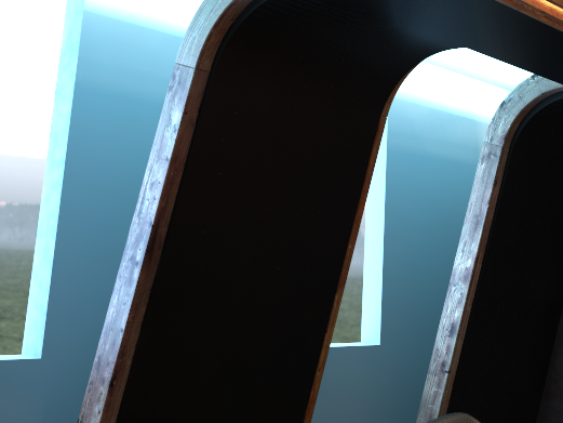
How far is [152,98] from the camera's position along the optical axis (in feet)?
20.9

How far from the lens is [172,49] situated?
6493 mm

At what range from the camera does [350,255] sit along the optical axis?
6462mm

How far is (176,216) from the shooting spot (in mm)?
5232

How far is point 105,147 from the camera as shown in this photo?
610 centimetres

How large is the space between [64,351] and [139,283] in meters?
1.00

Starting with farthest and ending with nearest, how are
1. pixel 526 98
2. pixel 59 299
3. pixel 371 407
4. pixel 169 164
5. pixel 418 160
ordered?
1. pixel 418 160
2. pixel 371 407
3. pixel 526 98
4. pixel 59 299
5. pixel 169 164

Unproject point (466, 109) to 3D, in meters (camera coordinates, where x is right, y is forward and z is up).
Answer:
(1.83, 9.36, 0.99)

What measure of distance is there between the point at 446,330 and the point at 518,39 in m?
2.92

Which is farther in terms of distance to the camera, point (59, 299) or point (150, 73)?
point (150, 73)

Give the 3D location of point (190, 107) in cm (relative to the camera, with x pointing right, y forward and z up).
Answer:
(-49, 511, 55)

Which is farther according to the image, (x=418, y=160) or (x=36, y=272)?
(x=418, y=160)

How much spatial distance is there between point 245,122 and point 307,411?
7.01 ft

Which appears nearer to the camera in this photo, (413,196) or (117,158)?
(117,158)

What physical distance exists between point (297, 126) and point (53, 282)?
171 cm

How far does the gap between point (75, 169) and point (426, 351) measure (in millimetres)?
4091

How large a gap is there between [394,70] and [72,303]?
96.1 inches

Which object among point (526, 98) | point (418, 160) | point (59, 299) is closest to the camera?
point (59, 299)

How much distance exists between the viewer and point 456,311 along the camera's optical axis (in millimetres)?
7707

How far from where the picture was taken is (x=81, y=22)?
5.93 meters

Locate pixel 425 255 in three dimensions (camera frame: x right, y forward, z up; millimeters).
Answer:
(1295, 8795, -384)

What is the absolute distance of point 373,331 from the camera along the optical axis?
27.4 feet

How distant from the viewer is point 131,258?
207 inches
